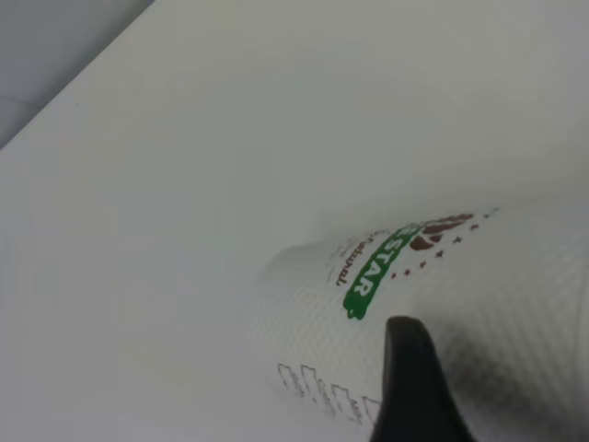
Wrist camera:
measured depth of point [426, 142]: 26.6 centimetres
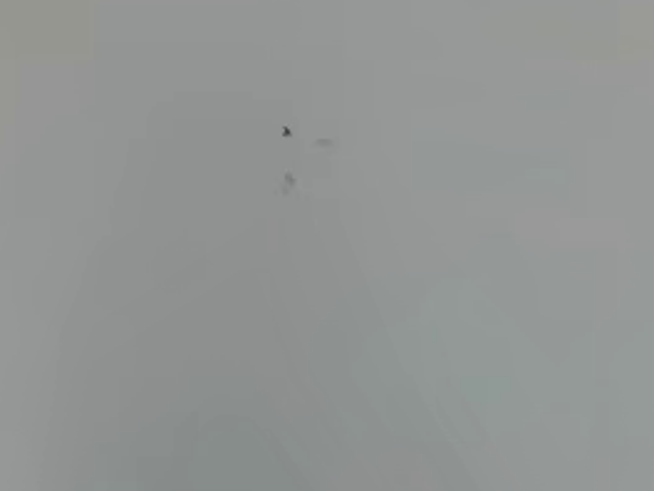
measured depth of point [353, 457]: 57.9 centimetres
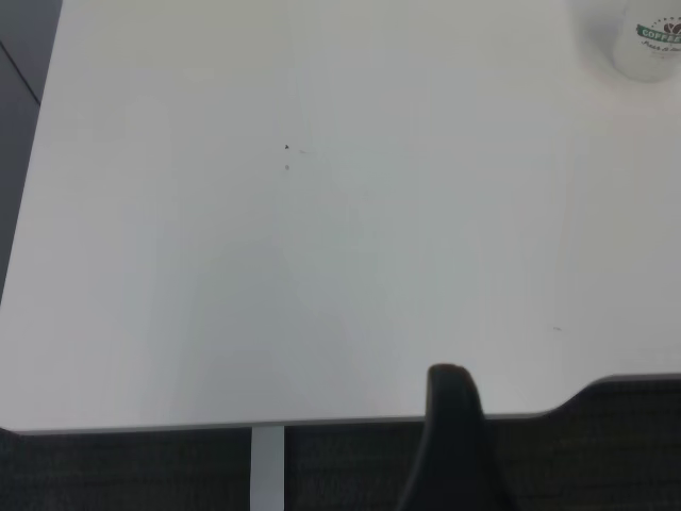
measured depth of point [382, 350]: 55.6 centimetres
